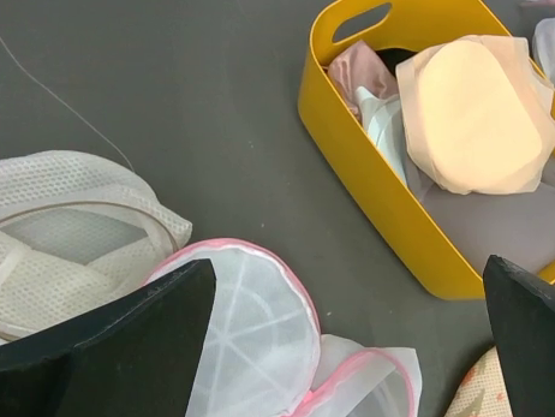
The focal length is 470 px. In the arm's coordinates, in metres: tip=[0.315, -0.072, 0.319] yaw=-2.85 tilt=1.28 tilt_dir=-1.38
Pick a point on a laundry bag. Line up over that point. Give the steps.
Laundry bag: pixel (258, 359)
Where the gripper would land: (250, 354)
Error right in the picture ≈ 0.007 m
Error up in the picture ≈ -0.004 m
Picture right, in the arm's axes = (cos(yaw), sin(yaw)) = (cos(-2.85), sin(-2.85)) = (-0.958, -0.287)
Picture up, in the arm's axes = (-sin(yaw), cos(yaw)) = (0.287, -0.958)
Move = error right × picture right + error up × picture up = 0.007 × (-0.958, -0.287) + (-0.004) × (0.287, -0.958) = (-0.008, 0.002) m
New position = tip + move = (0.315, -0.072) + (-0.008, 0.002) = (0.307, -0.070) m
Distance to move = √((-0.008)² + 0.002²) = 0.008 m
Lined up before moving (within 0.02 m)? 0.008 < 0.02, so yes
